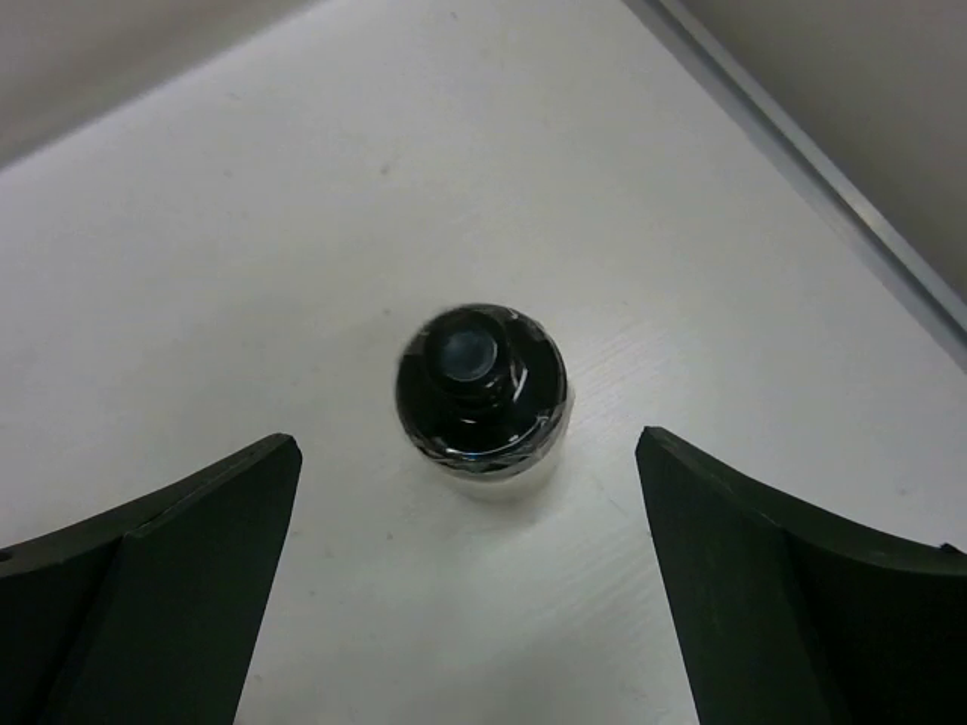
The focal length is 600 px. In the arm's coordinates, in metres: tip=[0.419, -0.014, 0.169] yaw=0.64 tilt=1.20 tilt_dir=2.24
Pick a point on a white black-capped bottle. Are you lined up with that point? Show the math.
White black-capped bottle: pixel (481, 378)
Spot straight below the gripper: (483, 470)
Offset right in the picture ≈ 0.003 m
Offset up in the picture ≈ 0.022 m
Picture right, in the arm's axes = (cos(yaw), sin(yaw)) = (cos(0.64), sin(0.64)) = (0.802, 0.597)
Picture up, in the arm's axes = (-sin(yaw), cos(yaw)) = (-0.597, 0.802)
Move = offset right × picture right + offset up × picture up = 0.003 × (0.802, 0.597) + 0.022 × (-0.597, 0.802) = (-0.011, 0.019) m
New position = tip + move = (0.419, -0.014) + (-0.011, 0.019) = (0.408, 0.005) m
Distance to move = √((-0.011)² + 0.019²) = 0.022 m
Lined up (within 0.02 m)? 0.022 ≥ 0.02, so no
